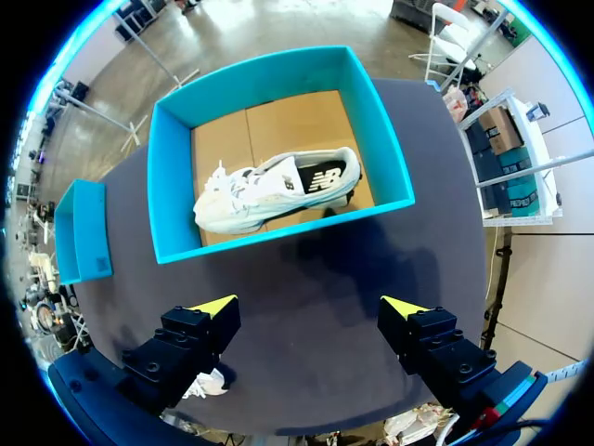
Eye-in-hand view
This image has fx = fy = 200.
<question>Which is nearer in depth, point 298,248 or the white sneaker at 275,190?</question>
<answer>the white sneaker at 275,190</answer>
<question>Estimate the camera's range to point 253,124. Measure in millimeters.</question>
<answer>about 358 mm</answer>
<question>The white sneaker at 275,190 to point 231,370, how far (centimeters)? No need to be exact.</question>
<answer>about 44 cm</answer>
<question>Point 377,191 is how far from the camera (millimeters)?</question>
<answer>about 325 mm</answer>
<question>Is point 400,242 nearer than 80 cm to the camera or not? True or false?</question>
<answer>true</answer>
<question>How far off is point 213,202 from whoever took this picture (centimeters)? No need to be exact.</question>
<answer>about 29 cm</answer>
